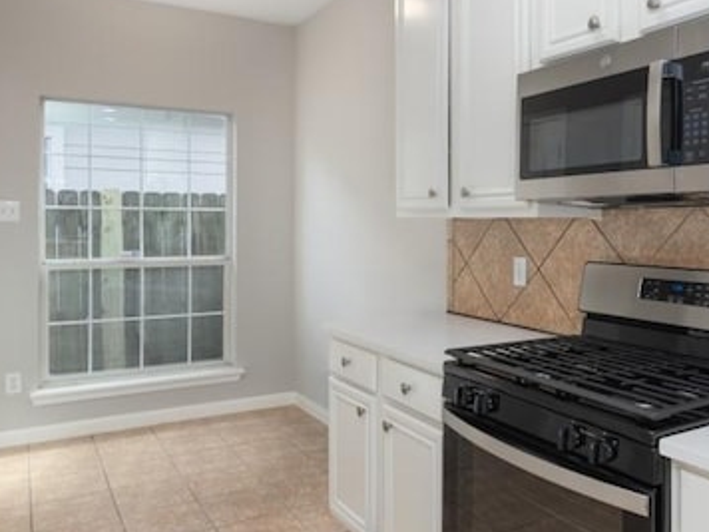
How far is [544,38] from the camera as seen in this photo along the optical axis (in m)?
1.95

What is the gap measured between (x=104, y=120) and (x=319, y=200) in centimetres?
143

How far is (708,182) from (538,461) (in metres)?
0.73

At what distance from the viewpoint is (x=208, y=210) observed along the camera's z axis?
15.6 feet

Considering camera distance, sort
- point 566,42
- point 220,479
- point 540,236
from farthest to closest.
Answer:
point 220,479 → point 540,236 → point 566,42

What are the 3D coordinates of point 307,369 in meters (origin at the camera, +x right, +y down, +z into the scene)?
(-0.31, 0.71, 4.71)

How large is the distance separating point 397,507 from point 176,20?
3477mm

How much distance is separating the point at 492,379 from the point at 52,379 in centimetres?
346

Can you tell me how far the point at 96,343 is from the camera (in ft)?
14.7

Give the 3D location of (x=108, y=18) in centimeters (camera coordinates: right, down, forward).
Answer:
(-150, -153, 428)

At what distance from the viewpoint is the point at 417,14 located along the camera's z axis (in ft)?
8.57

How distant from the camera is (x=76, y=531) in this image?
3075 mm

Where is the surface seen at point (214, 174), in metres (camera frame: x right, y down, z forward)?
(-0.95, -0.64, 4.75)

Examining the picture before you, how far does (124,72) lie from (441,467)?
11.1 ft

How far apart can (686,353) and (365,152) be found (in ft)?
8.03

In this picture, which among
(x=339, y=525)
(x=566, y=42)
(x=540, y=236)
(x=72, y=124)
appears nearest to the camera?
(x=566, y=42)

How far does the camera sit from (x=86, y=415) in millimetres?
4396

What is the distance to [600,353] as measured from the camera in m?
1.85

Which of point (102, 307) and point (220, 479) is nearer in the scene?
point (220, 479)

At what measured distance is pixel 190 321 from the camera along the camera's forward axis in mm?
4750

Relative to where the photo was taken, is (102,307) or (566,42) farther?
(102,307)

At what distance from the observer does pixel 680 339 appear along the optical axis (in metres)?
1.80

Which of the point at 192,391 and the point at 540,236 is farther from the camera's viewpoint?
the point at 192,391
